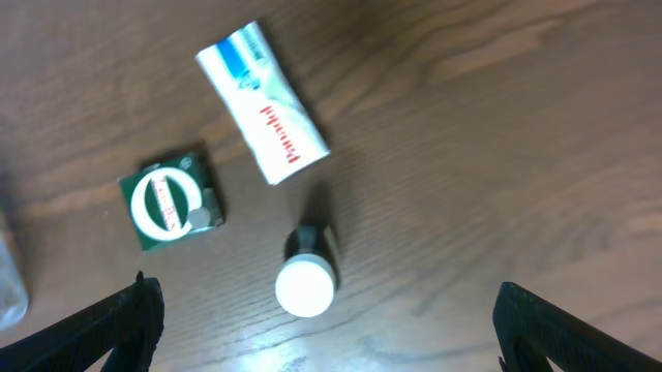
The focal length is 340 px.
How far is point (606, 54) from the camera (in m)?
0.277
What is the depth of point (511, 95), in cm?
27.9
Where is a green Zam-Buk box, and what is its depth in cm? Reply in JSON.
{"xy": [169, 192], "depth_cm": 26.1}
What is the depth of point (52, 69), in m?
0.293
